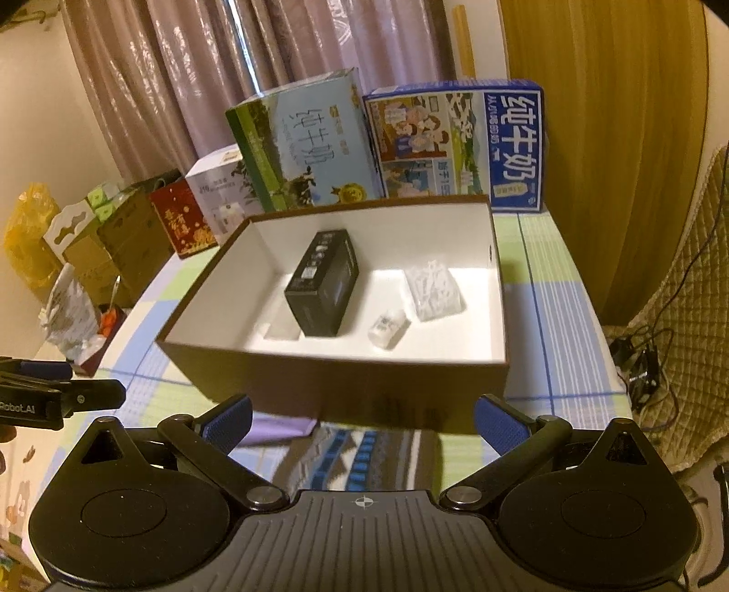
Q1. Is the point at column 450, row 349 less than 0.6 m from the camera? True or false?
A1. True.

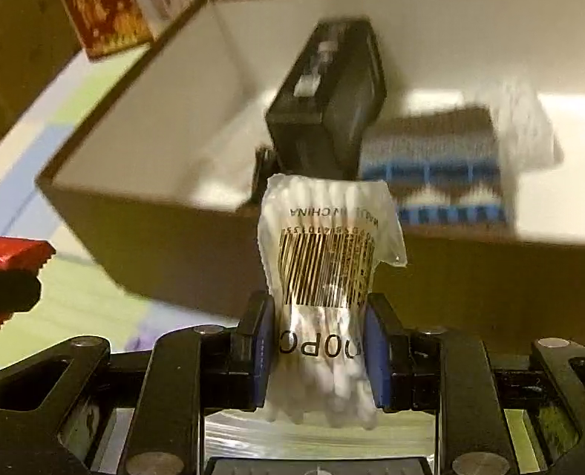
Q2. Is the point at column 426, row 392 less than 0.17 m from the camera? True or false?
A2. True.

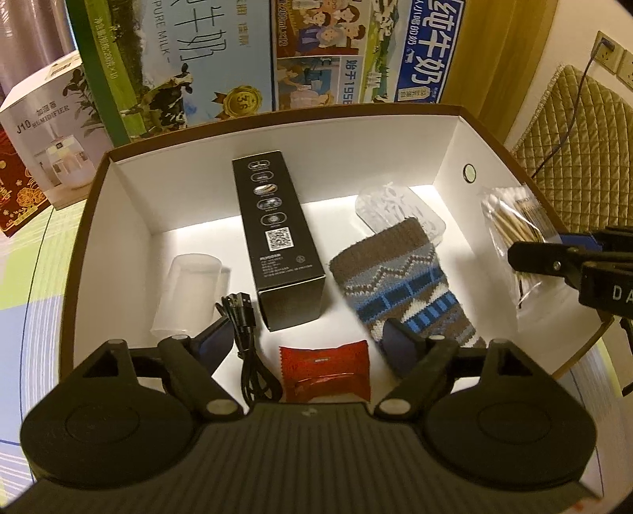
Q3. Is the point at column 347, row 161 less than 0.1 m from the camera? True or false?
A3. False.

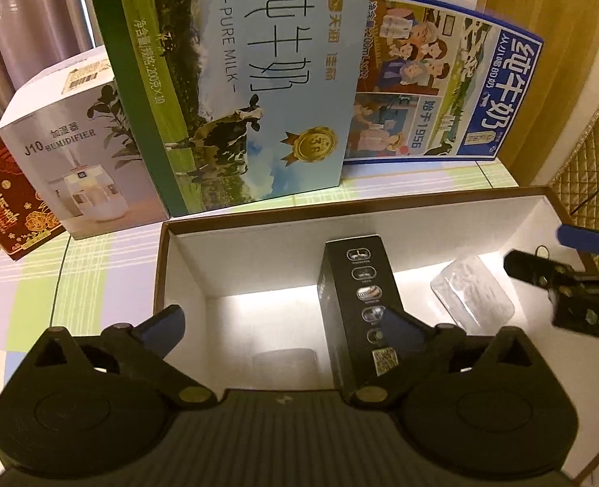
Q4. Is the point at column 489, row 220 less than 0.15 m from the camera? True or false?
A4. False.

